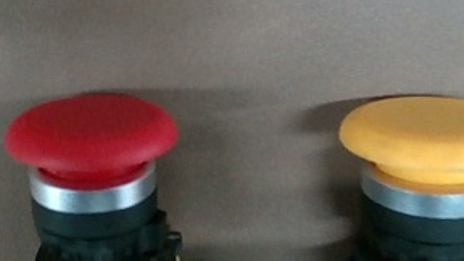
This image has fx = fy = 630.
Q1. How far is the yellow-capped button at (422, 140) from me, looking through this camera?
[A] 0.238 metres
[B] 0.133 metres
A1. B

Q2. How wide is the red button at (86, 140) where the fingers would close on it?
[A] 0.118 metres
[B] 0.022 metres
[C] 0.039 metres
[D] 0.068 metres
A2. C

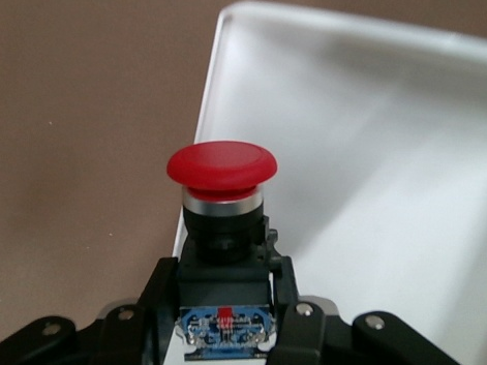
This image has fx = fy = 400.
Q3. How far is the red button at (219, 171) from me, looking through this camera?
[A] 0.282 metres
[B] 0.066 metres
[C] 0.137 metres
[D] 0.032 metres
A3. C

